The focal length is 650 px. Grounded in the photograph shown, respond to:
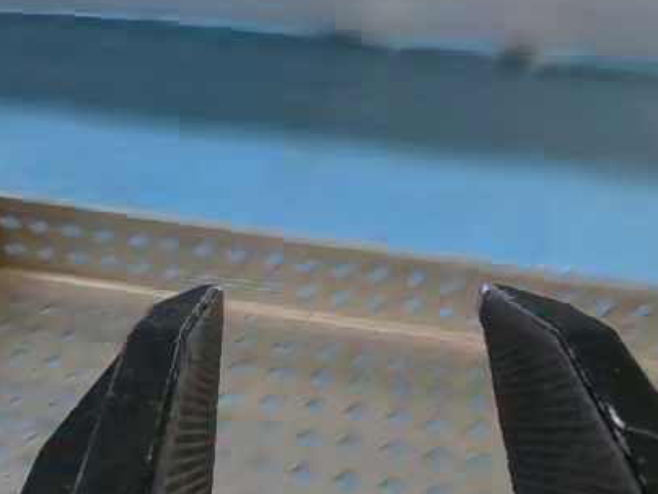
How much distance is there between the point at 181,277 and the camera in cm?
27.5

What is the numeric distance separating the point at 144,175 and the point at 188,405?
298 mm

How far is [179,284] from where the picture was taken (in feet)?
0.900

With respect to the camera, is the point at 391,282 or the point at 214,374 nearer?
the point at 214,374

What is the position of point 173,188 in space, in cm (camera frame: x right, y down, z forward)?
(-8.4, -3.2, 34.2)

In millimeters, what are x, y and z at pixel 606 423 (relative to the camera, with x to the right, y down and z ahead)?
(28, 18, 68)

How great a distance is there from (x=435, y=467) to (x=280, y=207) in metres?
0.163

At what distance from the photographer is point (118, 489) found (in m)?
0.059

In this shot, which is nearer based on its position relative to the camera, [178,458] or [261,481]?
[178,458]

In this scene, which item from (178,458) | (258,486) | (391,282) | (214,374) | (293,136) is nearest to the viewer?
(178,458)

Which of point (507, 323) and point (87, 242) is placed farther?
point (87, 242)

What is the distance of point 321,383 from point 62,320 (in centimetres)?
10.9

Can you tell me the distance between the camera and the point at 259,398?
0.766 ft

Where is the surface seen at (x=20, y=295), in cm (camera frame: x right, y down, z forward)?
(-13.1, 2.1, 26.2)

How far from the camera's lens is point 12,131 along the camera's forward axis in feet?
1.258

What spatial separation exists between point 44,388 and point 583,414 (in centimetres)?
20.5

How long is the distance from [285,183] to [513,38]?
12.88 inches

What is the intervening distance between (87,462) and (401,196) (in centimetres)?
30.6

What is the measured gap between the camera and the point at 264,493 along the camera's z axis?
0.202 m

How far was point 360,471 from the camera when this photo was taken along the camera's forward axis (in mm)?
213

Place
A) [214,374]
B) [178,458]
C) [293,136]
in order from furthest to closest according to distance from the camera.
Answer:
[293,136] > [214,374] > [178,458]

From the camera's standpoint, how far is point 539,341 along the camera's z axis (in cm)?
8.3

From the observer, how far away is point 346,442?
0.728 ft
